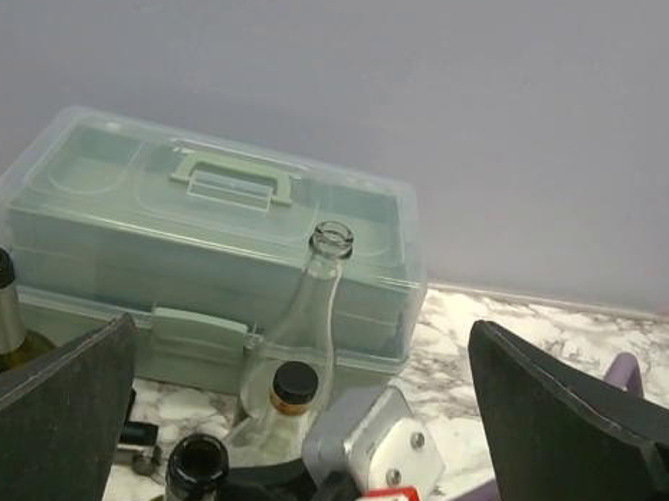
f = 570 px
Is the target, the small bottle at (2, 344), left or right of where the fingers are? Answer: left
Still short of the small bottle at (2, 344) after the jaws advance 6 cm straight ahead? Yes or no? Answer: yes
